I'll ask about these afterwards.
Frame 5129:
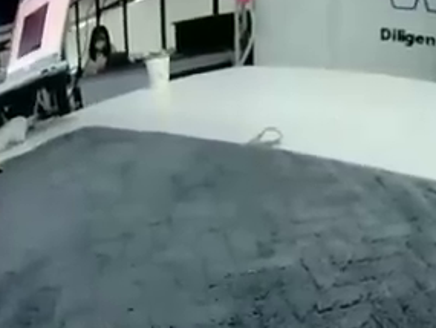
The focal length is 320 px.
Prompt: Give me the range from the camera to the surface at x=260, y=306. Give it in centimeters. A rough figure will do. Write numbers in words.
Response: Thirteen centimetres.

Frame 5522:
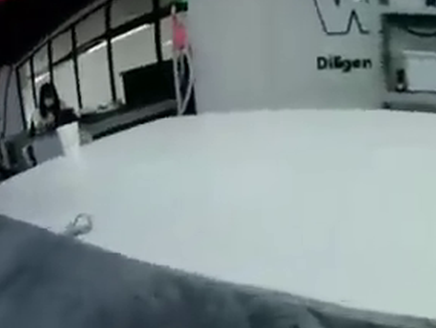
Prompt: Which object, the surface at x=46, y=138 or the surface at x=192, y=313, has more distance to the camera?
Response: The surface at x=46, y=138.

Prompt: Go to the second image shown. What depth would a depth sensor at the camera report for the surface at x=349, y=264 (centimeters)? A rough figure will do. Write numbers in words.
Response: Eighteen centimetres.

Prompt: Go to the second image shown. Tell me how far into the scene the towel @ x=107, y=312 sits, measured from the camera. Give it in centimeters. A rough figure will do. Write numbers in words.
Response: Eighteen centimetres.

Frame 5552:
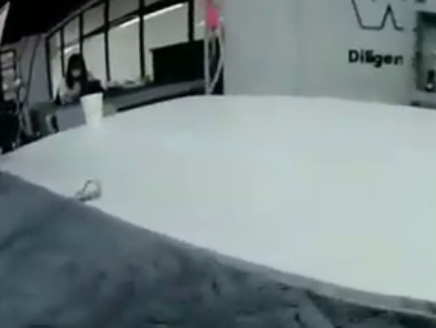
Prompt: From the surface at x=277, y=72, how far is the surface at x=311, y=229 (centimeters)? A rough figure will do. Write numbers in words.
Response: Two hundred seventy-five centimetres.

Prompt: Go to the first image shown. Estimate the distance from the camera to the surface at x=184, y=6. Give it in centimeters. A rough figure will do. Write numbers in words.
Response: Four hundred eight centimetres.

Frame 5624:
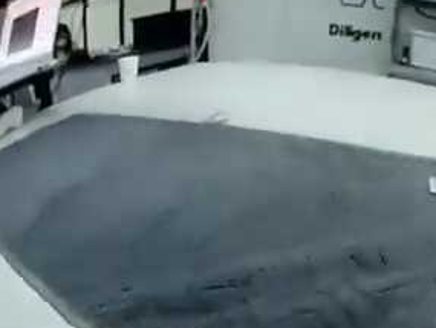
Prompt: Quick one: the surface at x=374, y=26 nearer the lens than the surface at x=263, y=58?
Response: Yes.

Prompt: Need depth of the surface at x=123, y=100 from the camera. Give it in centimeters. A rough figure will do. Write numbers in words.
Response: Seventy-six centimetres.

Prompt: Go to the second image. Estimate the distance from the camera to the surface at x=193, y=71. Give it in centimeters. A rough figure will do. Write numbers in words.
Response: Two hundred ninety-seven centimetres.

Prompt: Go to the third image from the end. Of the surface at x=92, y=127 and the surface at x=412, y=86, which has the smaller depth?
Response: The surface at x=412, y=86.

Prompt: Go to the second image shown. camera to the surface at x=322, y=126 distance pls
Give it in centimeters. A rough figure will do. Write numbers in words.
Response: Sixty-four centimetres.

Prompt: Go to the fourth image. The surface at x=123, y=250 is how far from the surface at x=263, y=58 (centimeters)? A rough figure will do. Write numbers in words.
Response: Two hundred ninety-six centimetres.

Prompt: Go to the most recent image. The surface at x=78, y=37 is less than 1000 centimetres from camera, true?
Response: Yes.

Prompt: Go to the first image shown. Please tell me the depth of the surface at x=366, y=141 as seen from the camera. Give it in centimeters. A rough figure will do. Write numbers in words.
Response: Thirty-two centimetres.

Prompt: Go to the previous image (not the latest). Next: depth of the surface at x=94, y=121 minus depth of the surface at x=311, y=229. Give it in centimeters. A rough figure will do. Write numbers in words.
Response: Seventy-one centimetres.

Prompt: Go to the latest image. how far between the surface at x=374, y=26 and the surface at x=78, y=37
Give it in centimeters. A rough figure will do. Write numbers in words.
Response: Four hundred sixty-nine centimetres.

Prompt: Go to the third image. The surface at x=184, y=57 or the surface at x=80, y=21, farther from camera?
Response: The surface at x=80, y=21.

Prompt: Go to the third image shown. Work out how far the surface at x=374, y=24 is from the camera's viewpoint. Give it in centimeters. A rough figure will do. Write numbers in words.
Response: Two hundred eighteen centimetres.

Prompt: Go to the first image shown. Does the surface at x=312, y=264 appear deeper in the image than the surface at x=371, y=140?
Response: No.

